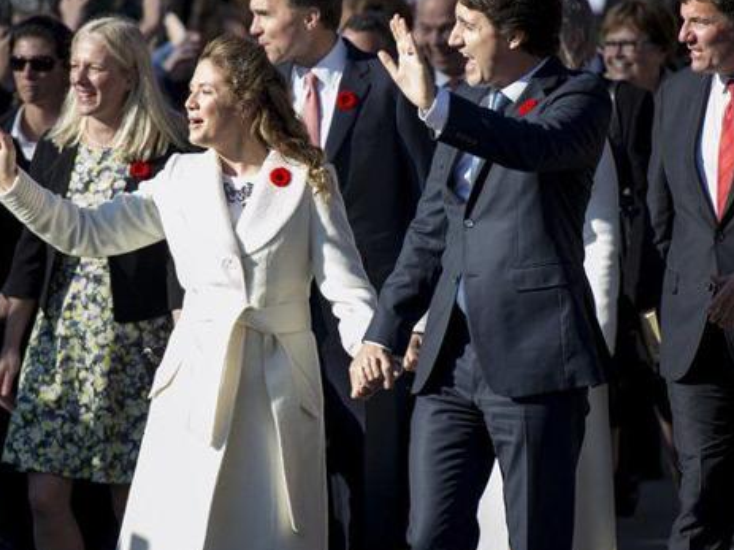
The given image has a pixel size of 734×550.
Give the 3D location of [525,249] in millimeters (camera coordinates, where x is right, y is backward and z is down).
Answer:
(432, -12645, -69)

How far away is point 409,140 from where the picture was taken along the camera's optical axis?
50.4 ft

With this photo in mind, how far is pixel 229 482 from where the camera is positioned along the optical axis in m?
13.2

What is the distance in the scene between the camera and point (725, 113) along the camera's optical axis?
1392cm

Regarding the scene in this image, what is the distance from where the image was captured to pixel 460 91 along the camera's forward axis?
13679 millimetres

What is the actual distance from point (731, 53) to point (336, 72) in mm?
2053

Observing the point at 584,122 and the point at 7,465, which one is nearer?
the point at 584,122

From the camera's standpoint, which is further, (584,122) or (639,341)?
(639,341)

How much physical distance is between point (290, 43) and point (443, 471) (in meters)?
2.98

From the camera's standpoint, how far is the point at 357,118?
1535 centimetres

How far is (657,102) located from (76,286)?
1.96 meters

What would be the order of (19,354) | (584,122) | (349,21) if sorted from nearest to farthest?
(584,122) → (19,354) → (349,21)

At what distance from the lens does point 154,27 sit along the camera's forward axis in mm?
21576

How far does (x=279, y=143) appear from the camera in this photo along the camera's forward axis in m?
13.7

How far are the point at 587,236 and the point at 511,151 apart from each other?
95.4 inches

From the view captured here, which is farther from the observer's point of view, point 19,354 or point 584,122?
point 19,354

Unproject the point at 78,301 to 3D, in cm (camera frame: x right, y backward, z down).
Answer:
(-92, -1487, 9)

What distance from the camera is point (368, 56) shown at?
15.8 metres

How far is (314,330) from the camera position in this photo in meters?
14.9

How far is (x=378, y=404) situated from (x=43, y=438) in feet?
4.03

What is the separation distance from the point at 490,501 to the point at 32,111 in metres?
3.52

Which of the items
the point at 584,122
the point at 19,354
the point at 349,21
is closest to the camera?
the point at 584,122

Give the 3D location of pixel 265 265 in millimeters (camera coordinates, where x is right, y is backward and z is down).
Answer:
(-295, -13490, -28)
